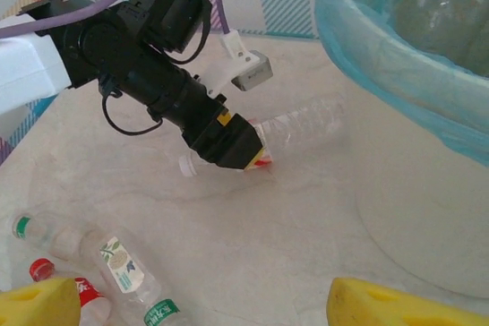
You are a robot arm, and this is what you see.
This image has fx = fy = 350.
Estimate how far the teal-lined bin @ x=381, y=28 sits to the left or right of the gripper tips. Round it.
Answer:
3 in to the right
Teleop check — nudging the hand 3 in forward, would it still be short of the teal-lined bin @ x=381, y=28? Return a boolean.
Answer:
True
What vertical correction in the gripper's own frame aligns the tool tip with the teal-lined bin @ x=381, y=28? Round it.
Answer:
2 in up
